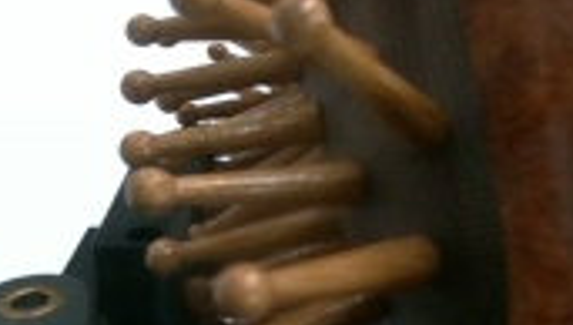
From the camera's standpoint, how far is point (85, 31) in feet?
1.27

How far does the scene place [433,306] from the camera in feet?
0.26

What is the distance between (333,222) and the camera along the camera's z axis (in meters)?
0.09

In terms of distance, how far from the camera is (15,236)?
0.941ft

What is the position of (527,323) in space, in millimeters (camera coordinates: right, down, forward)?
(20, 13, 59)

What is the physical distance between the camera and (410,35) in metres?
0.08

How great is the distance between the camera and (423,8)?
76mm

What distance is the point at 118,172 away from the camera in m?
0.34

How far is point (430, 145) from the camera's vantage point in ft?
0.25

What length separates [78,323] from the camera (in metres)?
0.08

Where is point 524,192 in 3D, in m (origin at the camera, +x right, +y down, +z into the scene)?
(0.019, 0.002, 0.059)

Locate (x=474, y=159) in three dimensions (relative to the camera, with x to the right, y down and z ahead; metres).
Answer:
(0.018, 0.000, 0.071)

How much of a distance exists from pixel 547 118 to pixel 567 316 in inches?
0.62
